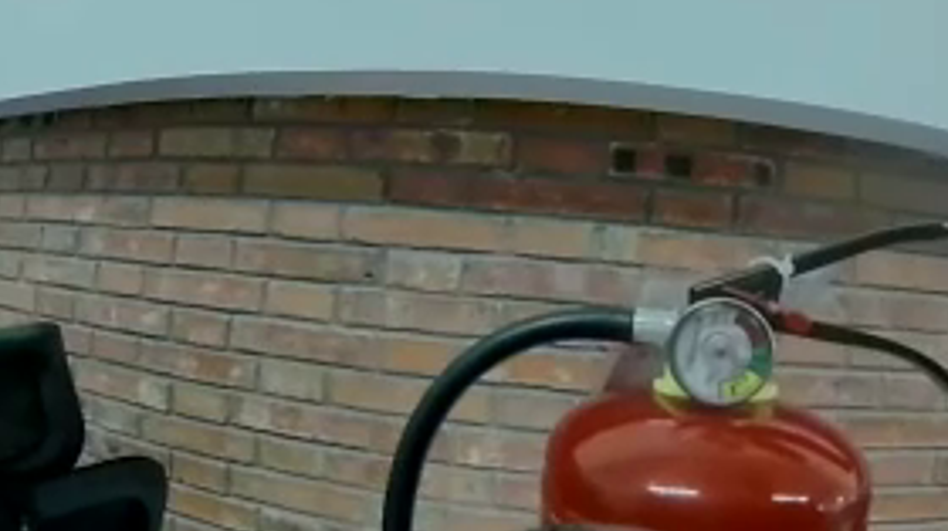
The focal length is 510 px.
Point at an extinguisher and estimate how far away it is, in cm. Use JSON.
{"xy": [695, 444], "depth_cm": 16.0}
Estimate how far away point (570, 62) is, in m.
0.540
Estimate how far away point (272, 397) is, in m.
0.700
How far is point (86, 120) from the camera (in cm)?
72.4
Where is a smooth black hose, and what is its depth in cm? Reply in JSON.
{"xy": [567, 326], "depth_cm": 20.6}
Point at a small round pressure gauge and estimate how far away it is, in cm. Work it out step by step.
Pixel: (726, 343)
Edges: (719, 299), (719, 404)
Size in pixels = 404 - 299 = 105 px
Real size: about 3.6 cm
Distance from the camera = focal length * real size / size in pixels = 510 * 3.6 / 105 = 17.5 cm
